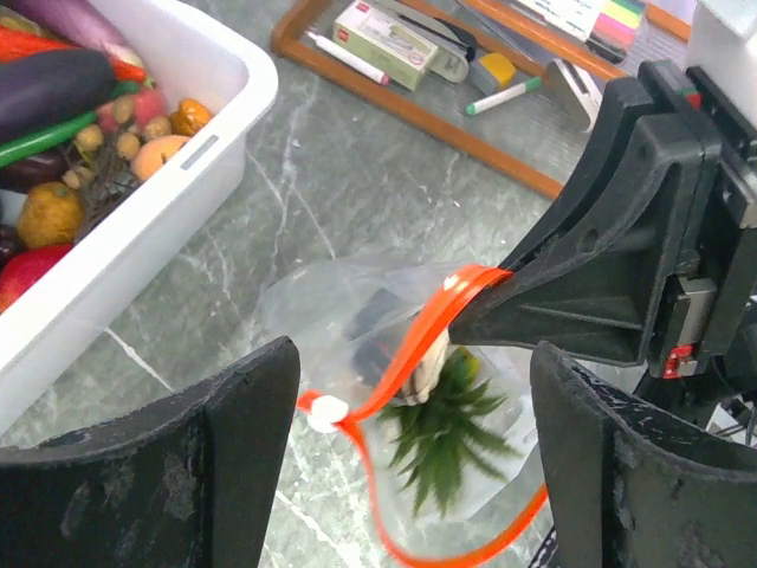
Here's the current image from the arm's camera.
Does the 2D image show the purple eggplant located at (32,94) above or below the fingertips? above
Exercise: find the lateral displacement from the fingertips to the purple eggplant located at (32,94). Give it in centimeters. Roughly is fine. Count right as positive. -29
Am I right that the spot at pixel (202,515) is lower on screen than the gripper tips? yes
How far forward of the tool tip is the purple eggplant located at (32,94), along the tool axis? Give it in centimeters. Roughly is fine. 26
